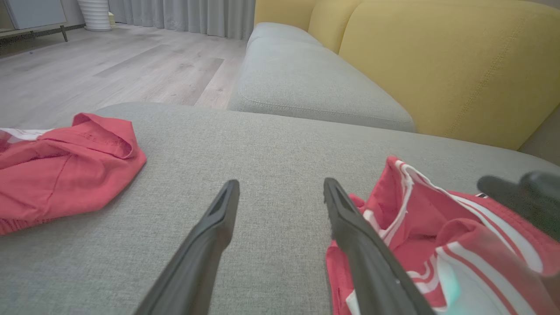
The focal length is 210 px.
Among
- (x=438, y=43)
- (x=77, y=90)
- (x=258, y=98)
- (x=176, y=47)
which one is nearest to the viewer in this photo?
(x=258, y=98)

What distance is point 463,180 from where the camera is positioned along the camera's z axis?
0.995 ft

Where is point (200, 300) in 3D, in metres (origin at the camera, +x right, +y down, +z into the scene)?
(-0.023, 0.039, 0.061)

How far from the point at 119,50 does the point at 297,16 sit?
1.860 meters

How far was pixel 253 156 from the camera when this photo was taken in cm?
28.0

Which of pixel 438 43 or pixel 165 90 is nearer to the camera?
pixel 438 43

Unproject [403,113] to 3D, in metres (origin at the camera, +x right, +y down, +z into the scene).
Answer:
(0.383, -0.168, 0.654)

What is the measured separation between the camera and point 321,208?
0.736ft

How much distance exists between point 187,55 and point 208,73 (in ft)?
1.912

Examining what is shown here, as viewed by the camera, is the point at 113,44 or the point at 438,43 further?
the point at 113,44

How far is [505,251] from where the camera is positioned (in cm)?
12.5

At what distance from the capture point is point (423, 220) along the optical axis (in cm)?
17.9

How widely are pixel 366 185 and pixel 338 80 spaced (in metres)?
0.560

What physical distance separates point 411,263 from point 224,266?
0.494ft

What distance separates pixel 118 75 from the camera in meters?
1.429

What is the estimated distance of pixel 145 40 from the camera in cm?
233.9

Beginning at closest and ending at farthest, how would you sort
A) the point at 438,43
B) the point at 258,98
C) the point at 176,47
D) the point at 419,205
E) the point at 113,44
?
1. the point at 419,205
2. the point at 258,98
3. the point at 438,43
4. the point at 113,44
5. the point at 176,47

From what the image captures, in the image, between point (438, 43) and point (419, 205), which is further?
point (438, 43)

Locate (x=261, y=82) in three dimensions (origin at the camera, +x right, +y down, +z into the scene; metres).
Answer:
(-0.054, -0.251, 0.627)

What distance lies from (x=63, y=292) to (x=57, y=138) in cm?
13.6

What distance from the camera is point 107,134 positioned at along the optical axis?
0.218 metres

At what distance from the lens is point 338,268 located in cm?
17.1

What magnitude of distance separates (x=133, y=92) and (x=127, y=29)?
93.48 inches
